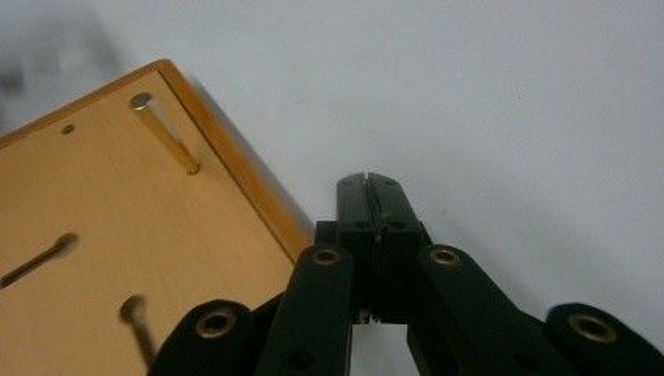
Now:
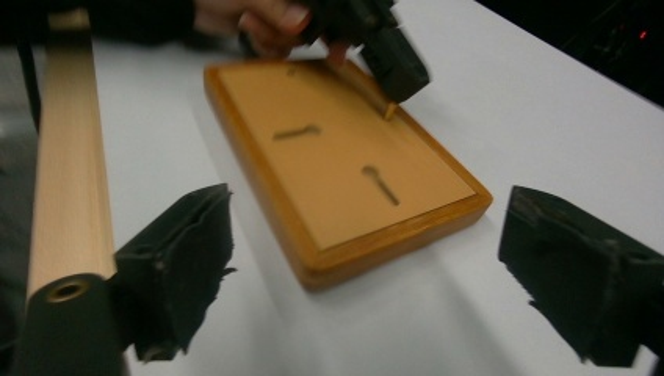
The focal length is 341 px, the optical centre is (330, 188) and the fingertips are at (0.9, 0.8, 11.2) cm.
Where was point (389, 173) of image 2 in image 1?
[162, 299]
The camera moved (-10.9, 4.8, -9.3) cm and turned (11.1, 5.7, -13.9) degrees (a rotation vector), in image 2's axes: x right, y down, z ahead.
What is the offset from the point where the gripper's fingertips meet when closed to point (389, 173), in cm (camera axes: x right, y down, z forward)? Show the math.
Match in image 1: (162, 299)
Lens distortion: small
With the camera's turn undone = (162, 299) rotated by (-11.1, -5.7, 13.9) degrees = (68, 331)
Parallax in x = 68 - 389 = -321 px
Pixels from centre = 68 - 330 = -262 px
Depth = (focal length * move right - pixels from centre * move ahead) / parallax = (341 * (-10.9) - (-262) * (-9.3)) / (-321) = (-3716.9 - 2436.6) / (-321) = -6153.5 / (-321) = 19.2 cm
Right of the camera = (x - centre x) * depth / focal length = (389 - 330) * 19.2 / 341 = 3.3 cm
Down from the camera = (y - centre y) * depth / focal length = (173 - 188) * 19.2 / 341 = -0.8 cm
From the fingertips = (right, down, depth) - fingertips = (3.3, -0.8, 19.2) - (0.9, 0.8, 11.2) = (2.4, -1.6, 8.0) cm
Would closing now pinch that exact spot? no
